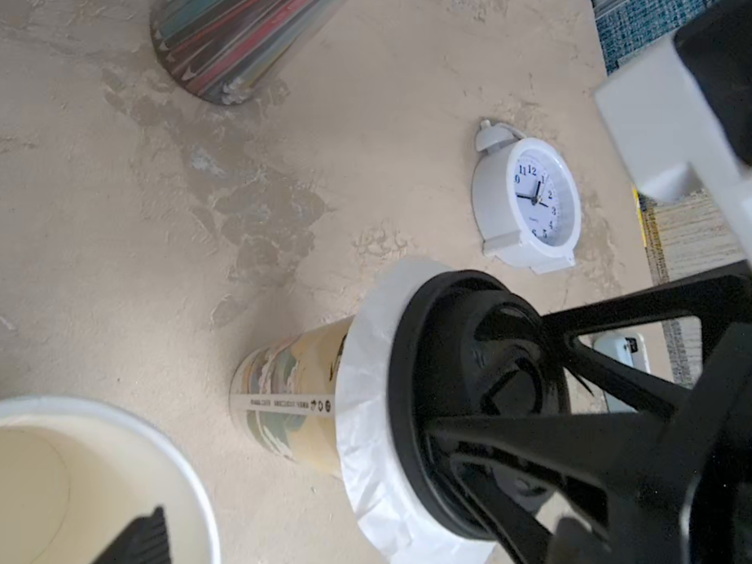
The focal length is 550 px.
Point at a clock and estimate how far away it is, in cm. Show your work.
Location: (525, 187)
Edge pixels: (522, 265), (530, 138)
Size in the image = √((530 − 522)² + (265 − 138)²) = 127 px
Physical size ≈ 10.9 cm
Depth = focal length × physical size / size in the image = 550 × 10.9 / 127 = 47.2 cm
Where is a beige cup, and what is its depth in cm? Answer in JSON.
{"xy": [285, 377], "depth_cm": 27.2}
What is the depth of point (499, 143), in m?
0.514
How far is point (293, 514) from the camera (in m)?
0.333
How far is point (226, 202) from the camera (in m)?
0.351
